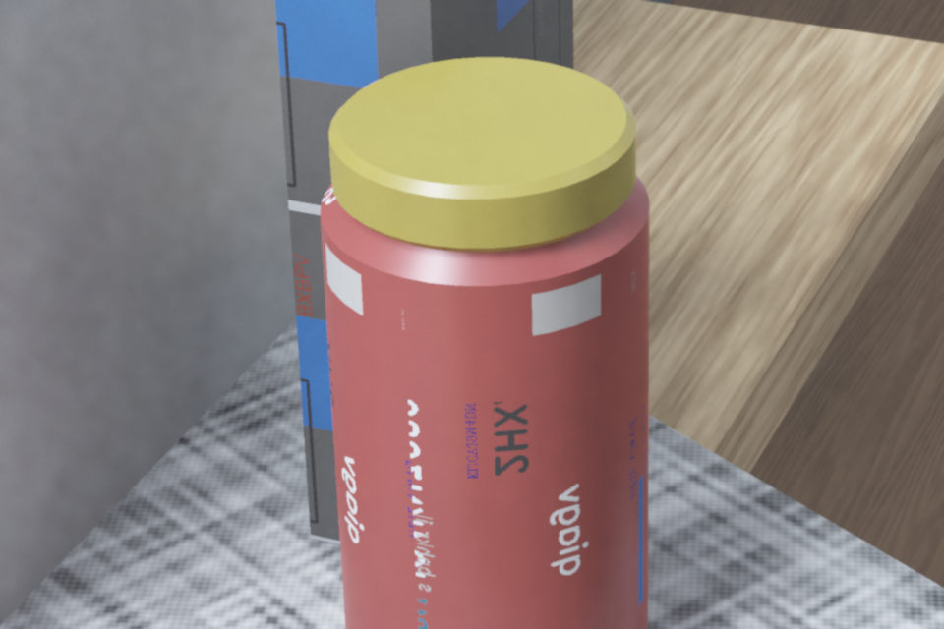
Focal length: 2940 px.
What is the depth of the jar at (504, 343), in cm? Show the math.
Real size ≈ 6.7 cm
Opposite edges: (328, 343), (648, 343)
Size in pixels = 648 - 328 = 320 px
Depth = focal length × real size / size in pixels = 2940 × 6.7 / 320 = 61.6 cm
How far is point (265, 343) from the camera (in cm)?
79.8
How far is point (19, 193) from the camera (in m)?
0.664
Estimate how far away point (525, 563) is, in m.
0.617
